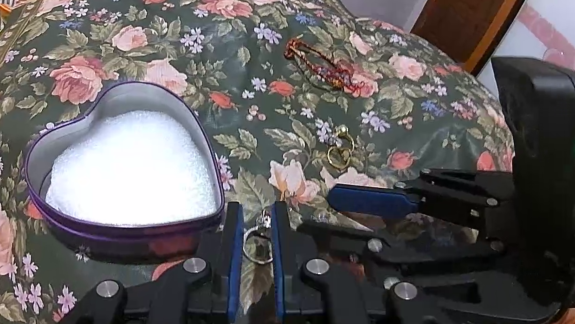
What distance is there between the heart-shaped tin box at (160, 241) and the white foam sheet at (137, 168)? About 3.9 centimetres.
